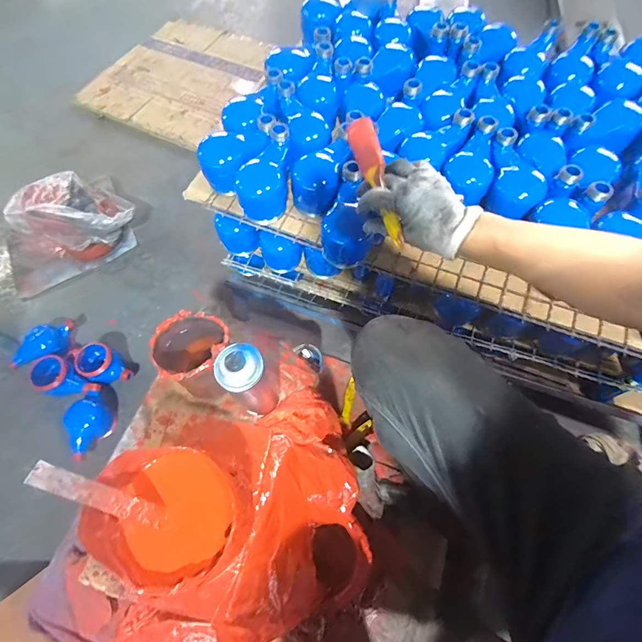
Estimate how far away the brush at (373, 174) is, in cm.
48.8
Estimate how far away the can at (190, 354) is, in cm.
58.4
